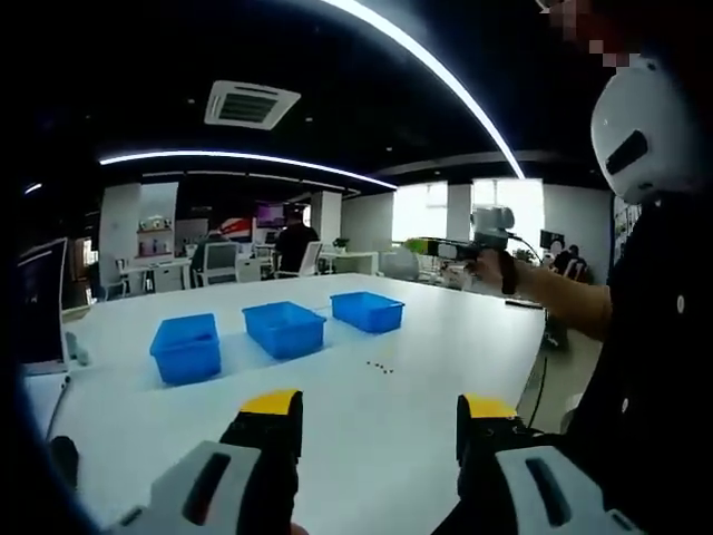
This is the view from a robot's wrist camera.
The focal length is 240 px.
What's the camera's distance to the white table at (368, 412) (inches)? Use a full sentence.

Seen from the camera, the white table at (368, 412) lies at a depth of 9.5 inches.

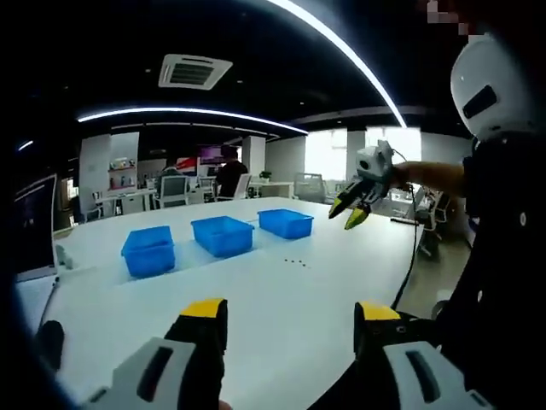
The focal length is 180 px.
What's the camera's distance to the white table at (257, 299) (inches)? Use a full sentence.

Seen from the camera, the white table at (257, 299) lies at a depth of 9.7 inches.

